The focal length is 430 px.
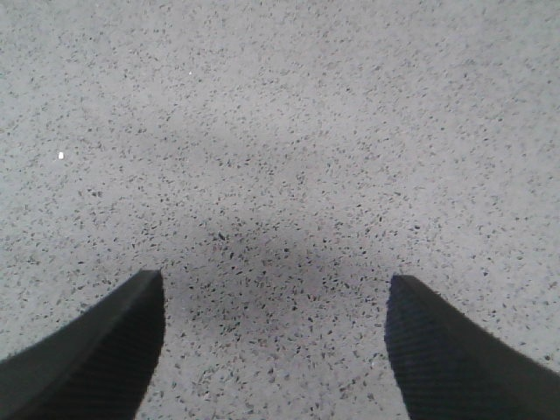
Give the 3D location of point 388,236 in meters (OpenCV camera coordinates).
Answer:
(0.067, 0.022, 0.260)

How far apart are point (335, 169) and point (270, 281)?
8.4cm

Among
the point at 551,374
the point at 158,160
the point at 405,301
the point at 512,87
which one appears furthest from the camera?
the point at 512,87

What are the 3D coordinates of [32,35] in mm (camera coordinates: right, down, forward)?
(-183, -123, 326)

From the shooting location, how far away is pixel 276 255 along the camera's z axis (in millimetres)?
255

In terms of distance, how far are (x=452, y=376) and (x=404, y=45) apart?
11.34 inches

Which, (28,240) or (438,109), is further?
(438,109)

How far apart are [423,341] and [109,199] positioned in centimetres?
22.4

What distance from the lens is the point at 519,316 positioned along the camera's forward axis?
0.791ft

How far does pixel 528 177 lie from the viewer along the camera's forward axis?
277 mm

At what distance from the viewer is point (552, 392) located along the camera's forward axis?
6.4 cm

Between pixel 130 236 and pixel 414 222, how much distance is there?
17.2cm

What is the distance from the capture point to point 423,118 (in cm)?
29.6

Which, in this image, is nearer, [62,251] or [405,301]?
[405,301]

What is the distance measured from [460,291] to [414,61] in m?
0.168

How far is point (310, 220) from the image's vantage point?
264mm

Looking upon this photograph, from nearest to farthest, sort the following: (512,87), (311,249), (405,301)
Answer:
(405,301), (311,249), (512,87)

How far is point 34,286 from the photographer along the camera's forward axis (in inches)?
9.74

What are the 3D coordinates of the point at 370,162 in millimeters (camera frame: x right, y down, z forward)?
(61, -25, 281)

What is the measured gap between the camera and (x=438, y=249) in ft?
0.843

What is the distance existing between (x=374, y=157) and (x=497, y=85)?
0.109m

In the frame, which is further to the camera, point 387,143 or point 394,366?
point 387,143

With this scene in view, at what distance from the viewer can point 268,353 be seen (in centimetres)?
23.3
